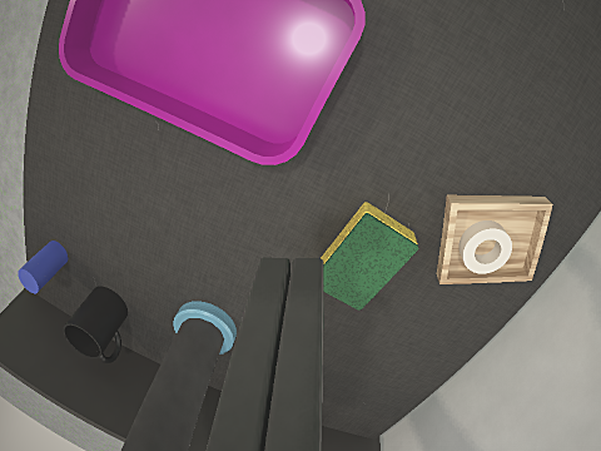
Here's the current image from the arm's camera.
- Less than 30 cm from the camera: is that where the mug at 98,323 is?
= no
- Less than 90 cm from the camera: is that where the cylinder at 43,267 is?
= yes
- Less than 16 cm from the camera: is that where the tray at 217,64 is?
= no
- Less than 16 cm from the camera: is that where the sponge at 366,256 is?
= no
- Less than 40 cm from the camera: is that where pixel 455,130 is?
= yes
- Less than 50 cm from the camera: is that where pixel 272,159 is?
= yes
